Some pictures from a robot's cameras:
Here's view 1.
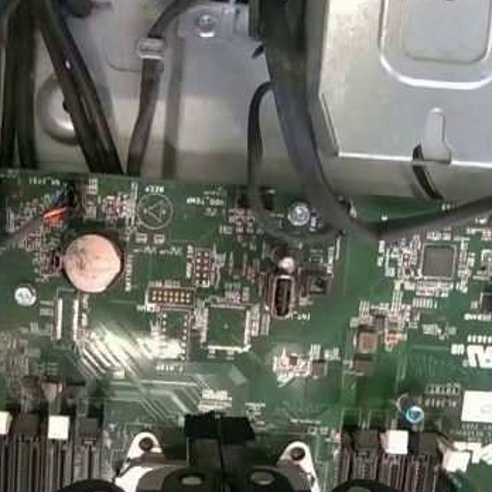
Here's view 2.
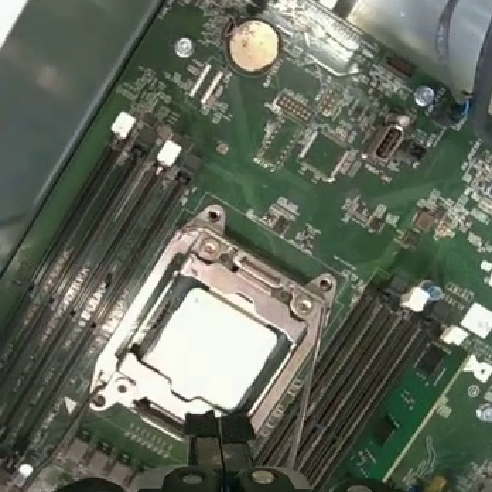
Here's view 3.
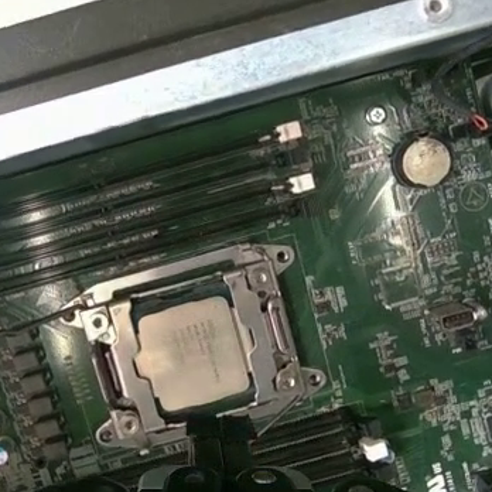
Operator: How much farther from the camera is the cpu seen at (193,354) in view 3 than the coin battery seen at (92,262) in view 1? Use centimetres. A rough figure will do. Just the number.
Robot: 4
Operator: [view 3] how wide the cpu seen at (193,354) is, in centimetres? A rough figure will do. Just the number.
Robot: 5
